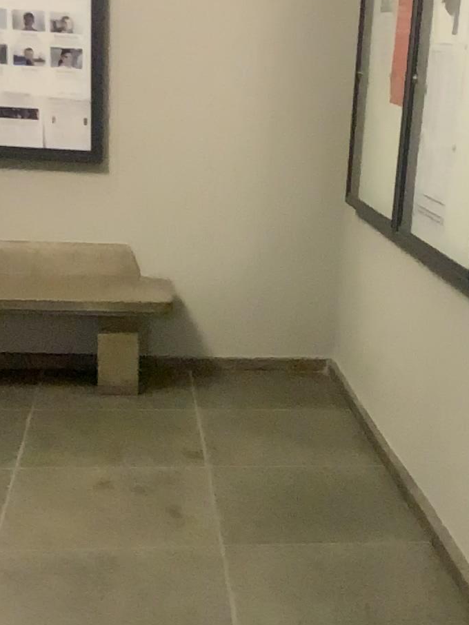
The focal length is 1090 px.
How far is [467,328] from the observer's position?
326 cm

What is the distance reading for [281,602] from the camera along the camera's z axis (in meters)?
3.04

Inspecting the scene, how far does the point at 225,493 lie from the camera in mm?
3769

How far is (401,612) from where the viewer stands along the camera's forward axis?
9.84 feet

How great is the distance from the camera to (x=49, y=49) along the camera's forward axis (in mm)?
4916

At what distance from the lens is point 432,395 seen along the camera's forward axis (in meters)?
3.61

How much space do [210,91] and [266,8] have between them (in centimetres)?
45

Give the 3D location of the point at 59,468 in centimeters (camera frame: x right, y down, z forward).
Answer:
(-63, 56, 395)

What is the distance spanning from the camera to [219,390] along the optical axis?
193 inches

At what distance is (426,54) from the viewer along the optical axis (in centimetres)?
381

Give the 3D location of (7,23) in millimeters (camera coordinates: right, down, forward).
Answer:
(-982, -1255, 4897)

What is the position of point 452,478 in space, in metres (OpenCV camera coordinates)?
(0.68, 0.52, 3.36)

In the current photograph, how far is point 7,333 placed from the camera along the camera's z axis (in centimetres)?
479
